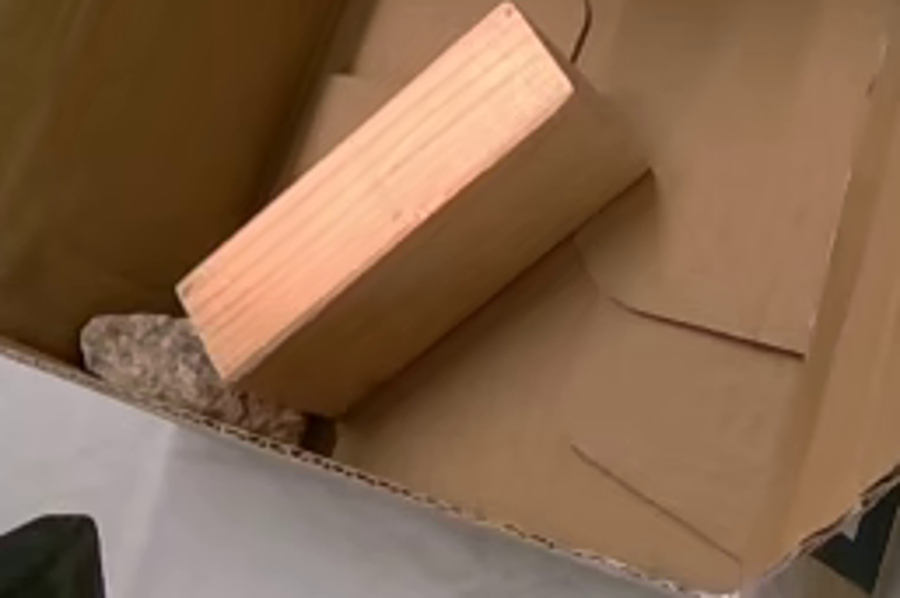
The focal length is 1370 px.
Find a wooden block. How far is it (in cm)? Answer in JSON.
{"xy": [495, 152], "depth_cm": 34.6}
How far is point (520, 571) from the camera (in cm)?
37.9
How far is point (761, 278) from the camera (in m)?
0.368
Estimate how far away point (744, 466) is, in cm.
35.7
